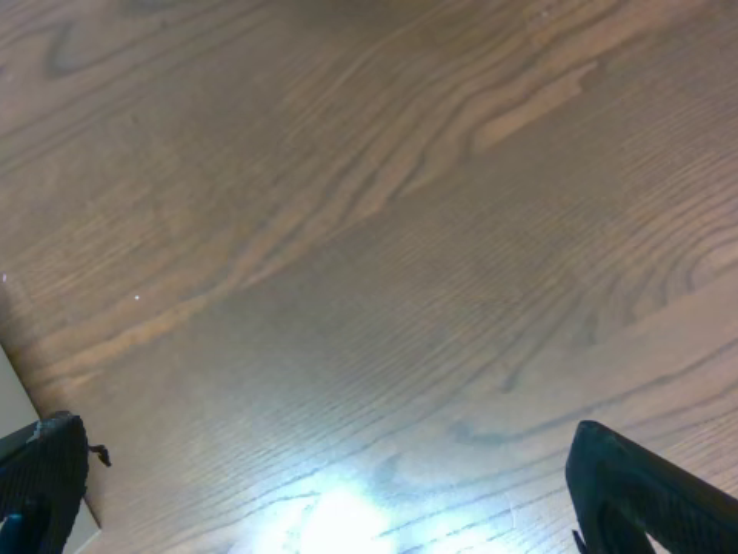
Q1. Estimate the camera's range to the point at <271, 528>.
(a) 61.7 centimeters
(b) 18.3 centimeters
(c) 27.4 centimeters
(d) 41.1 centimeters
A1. d

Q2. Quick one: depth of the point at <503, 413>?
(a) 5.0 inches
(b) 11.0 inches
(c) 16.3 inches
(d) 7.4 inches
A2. c

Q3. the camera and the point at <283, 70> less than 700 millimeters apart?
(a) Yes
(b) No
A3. a

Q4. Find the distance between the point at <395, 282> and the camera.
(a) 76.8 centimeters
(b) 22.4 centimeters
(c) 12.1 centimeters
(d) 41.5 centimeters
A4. d

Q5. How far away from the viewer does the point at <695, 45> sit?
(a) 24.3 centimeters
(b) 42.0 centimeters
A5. b

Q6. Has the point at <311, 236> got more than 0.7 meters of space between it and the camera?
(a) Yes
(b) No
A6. b

